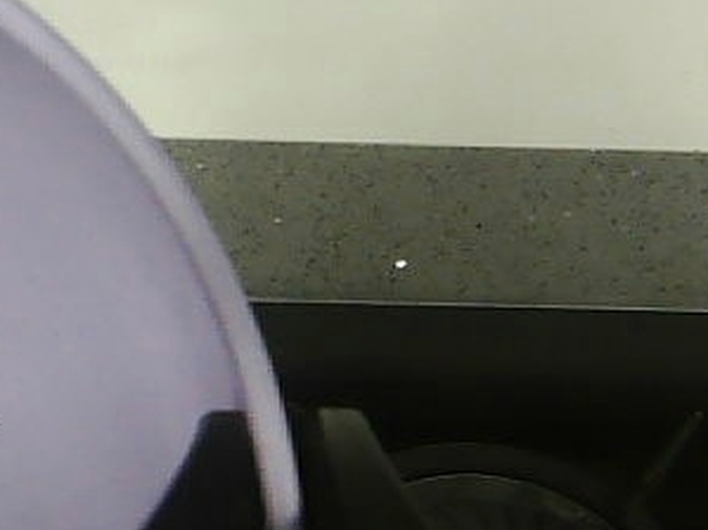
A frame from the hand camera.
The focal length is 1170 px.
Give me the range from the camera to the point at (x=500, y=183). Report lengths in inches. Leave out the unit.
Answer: 23.2
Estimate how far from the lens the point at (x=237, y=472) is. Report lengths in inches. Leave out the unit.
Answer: 4.0
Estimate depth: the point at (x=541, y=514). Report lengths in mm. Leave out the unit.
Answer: 452
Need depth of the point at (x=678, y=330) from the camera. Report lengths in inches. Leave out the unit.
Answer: 21.1
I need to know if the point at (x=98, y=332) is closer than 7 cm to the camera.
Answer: No
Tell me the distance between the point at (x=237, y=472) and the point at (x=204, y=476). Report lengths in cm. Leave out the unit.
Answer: 0.3
